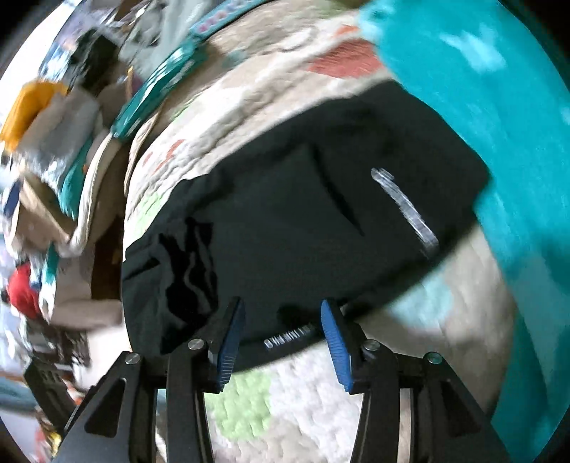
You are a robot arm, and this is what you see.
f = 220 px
So is the printed waistband hem at (288, 338) further from the camera than 26 cm, would you say? Yes or no?
No.
So is the surface at (237, 160) further from the camera than 42 cm, would you say? Yes or no?
No.
So is the surface at (339, 287) further from the camera than 20 cm, would you say? Yes or no?
No.
So is the surface at (357, 244) further from the camera than 30 cm, would you say? Yes or no?
No.
